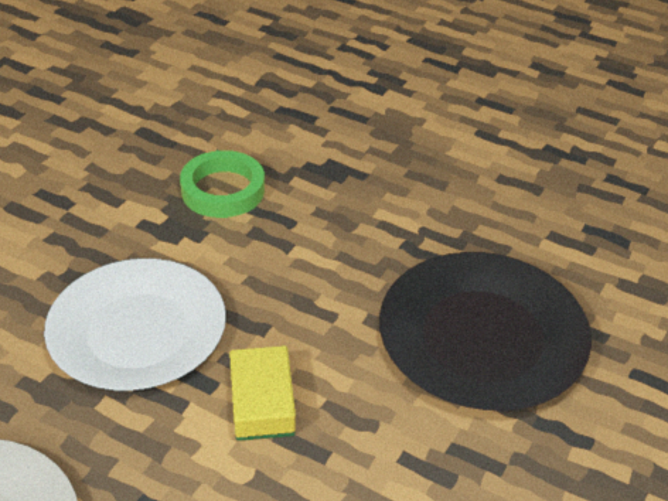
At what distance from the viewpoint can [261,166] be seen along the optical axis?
129.2cm

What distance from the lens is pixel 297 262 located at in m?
1.200

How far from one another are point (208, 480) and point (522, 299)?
421 millimetres

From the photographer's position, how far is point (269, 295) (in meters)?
1.160

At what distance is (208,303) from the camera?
1.127 metres

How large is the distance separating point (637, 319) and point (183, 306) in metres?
0.524

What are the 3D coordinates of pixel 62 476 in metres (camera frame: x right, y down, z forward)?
(-0.256, 0.214, 0.955)

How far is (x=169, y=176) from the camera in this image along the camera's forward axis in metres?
1.310

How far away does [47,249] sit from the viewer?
120.5cm

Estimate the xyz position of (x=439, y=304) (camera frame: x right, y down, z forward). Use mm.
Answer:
(122, 63, 1148)

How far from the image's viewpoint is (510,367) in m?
1.083

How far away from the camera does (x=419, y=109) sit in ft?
4.703

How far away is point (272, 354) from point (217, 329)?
3.24 inches

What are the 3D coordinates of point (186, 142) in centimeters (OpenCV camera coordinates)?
(-20.1, -14.7, 136.3)

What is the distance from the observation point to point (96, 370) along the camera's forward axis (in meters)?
1.060
